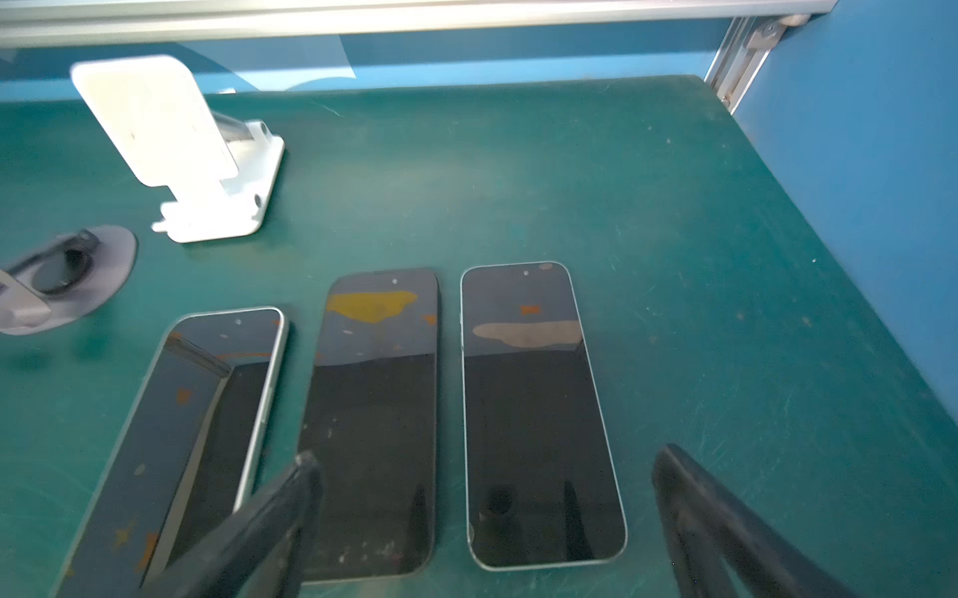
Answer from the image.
Operator: Checking alignment with the flat-lying phone @ (181, 470): does the arm go left or right?
Robot: Left.
Operator: Still short of the flat-lying phone @ (181, 470) after the jaws advance 0.024 meters straight ahead? (Y/N)
Robot: Y.
Operator: Give the vertical distance between the gripper's pointing direction and the flat-lying phone @ (181, 470) in the hand-mounted camera view.
Robot: Down: 0.072 meters.
